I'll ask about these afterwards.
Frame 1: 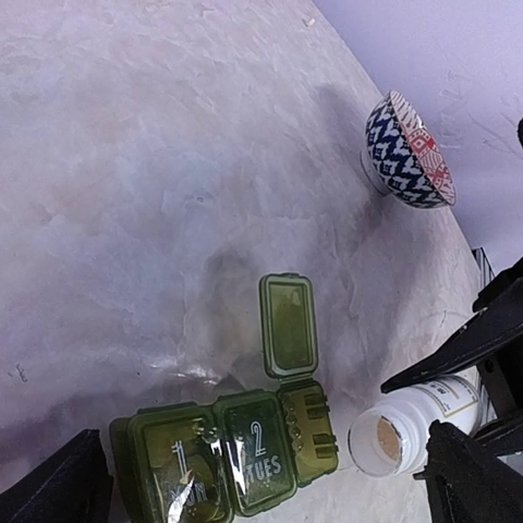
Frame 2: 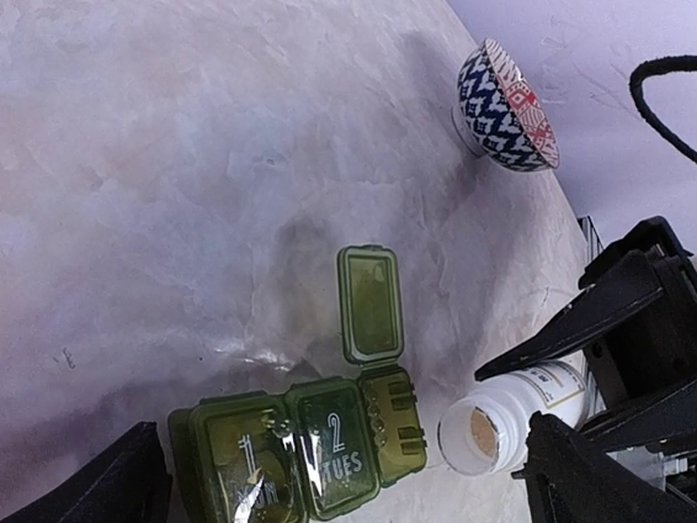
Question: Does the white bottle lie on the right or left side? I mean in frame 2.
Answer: right

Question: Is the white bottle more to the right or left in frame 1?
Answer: right

